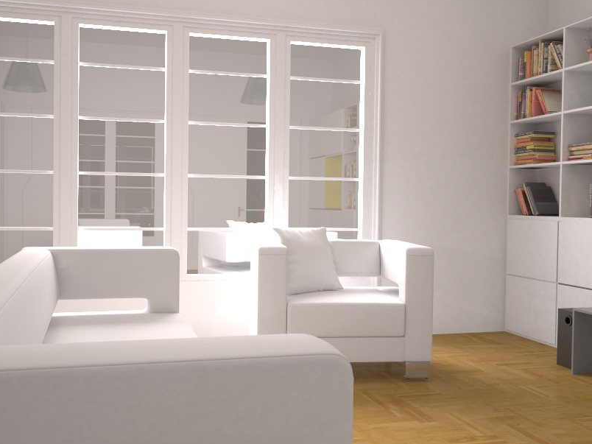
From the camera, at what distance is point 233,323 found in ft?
16.6

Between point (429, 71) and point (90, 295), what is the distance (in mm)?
3478

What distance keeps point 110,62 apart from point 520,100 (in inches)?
135

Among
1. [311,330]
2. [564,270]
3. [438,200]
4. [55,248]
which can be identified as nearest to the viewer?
[55,248]

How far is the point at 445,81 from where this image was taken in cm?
554

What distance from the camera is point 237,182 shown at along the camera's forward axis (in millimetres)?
5087

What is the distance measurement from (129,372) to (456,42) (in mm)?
5129

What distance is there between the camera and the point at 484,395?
3.83 m

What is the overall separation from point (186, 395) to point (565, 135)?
4731mm

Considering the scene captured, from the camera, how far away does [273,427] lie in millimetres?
1087

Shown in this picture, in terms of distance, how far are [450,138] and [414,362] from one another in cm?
225

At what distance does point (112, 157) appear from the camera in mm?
4803

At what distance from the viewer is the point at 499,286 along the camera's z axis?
5759mm

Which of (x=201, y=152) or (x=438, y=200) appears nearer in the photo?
(x=201, y=152)

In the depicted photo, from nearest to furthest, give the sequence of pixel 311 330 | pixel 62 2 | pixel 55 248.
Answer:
pixel 55 248 < pixel 311 330 < pixel 62 2

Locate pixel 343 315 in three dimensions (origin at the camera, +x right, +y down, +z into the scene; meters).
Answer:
(0.29, 0.57, 3.98)

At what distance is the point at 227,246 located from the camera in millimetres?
5082

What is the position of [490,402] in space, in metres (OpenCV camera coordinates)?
(1.08, 1.01, 3.70)

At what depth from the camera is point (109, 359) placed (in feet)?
3.38

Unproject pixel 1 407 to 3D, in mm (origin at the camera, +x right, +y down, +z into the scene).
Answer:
(-439, 277, 961)

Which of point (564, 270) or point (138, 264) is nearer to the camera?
point (138, 264)

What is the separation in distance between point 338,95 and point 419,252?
1806 millimetres

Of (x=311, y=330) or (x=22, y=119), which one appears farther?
(x=22, y=119)
